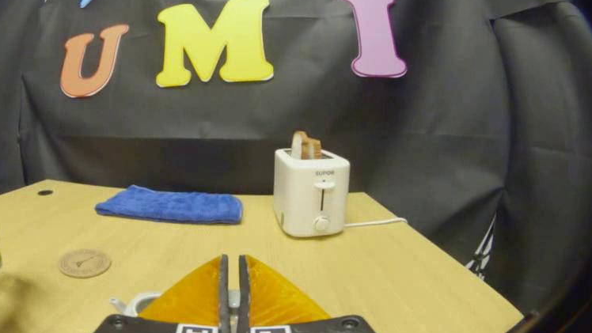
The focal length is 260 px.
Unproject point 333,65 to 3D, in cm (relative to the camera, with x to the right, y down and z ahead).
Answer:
(11.1, -29.6, 61.7)

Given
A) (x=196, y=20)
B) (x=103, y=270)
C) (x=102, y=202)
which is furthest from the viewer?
(x=196, y=20)

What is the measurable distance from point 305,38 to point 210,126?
38.6 centimetres

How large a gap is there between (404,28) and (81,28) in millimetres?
1148

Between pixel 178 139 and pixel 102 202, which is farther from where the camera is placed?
pixel 178 139

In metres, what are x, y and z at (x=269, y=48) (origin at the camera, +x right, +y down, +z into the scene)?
(-0.059, -0.364, 0.622)

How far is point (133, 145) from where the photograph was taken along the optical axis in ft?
2.126

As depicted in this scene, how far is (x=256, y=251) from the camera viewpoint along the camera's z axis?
16.78 inches

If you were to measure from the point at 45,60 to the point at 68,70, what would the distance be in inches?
6.98

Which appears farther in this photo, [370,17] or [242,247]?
[370,17]

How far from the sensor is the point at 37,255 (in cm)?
23.0

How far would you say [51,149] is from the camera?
633 mm

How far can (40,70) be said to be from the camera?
1.764 feet

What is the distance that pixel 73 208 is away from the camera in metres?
0.448

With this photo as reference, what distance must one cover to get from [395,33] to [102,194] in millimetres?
984

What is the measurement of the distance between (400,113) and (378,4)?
0.355 metres

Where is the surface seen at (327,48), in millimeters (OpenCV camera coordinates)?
(99, -350, 608)

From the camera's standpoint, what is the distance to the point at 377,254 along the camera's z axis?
1.352 feet

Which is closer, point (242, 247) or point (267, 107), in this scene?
point (242, 247)

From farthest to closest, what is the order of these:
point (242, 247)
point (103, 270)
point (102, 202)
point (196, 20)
point (196, 20)
point (102, 202)
point (242, 247)
point (103, 270)

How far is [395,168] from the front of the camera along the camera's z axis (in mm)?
706

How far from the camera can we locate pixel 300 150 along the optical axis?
1.815 feet

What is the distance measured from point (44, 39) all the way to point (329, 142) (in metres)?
1.252
